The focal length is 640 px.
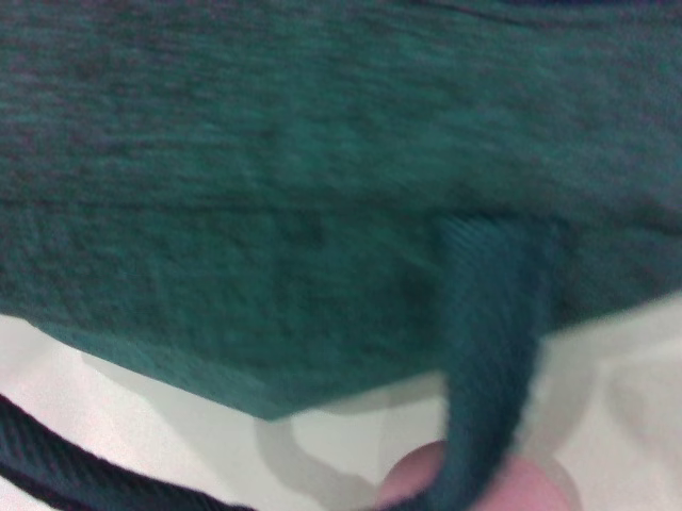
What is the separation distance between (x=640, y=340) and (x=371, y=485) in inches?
4.46

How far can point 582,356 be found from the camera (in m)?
0.24

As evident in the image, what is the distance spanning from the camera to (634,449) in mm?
225

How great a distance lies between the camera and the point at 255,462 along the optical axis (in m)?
0.24

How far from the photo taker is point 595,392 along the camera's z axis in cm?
23.5

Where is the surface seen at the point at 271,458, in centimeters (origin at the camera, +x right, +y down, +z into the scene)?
(-2.9, 7.6, 24.5)

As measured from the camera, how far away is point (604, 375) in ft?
0.78

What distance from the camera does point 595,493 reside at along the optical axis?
0.22 metres

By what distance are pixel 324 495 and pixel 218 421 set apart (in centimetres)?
5.1

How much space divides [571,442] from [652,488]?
29 mm

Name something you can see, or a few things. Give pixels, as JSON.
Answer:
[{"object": "handle strap", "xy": [485, 352]}, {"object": "peach", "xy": [522, 484]}]

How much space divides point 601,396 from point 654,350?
0.089 feet

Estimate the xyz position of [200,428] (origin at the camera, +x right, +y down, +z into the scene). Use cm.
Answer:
(-5.8, 6.7, 25.4)

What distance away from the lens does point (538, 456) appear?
0.752 feet

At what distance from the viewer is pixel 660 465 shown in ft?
0.73
